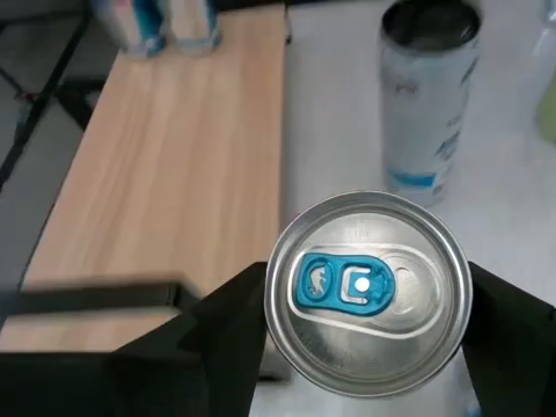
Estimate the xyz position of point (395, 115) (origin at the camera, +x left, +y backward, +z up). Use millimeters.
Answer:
(-75, -233, 59)

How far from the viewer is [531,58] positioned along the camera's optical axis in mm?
376

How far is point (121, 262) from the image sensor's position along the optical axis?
0.284 metres

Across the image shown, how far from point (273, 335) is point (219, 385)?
0.085 feet

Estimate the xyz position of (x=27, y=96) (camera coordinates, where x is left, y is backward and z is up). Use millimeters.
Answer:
(1280, -2058, 575)

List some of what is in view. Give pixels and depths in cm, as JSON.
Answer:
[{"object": "silver-topped can", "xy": [365, 302], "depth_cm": 8.8}]

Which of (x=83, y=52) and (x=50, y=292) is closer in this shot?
(x=50, y=292)

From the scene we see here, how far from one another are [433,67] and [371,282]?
5.90 inches

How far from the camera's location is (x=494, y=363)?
7.1 cm

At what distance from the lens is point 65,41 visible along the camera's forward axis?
2378 mm

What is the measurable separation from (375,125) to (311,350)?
1.042ft

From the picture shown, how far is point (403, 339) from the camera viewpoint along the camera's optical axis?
0.276ft

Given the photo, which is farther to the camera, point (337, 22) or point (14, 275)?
point (14, 275)

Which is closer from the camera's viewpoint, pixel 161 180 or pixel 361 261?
pixel 361 261

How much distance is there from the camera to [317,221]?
0.100 m

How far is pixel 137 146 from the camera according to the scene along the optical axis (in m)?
0.352

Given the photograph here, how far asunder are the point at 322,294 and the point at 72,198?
30.3 centimetres

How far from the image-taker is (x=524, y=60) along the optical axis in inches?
14.79
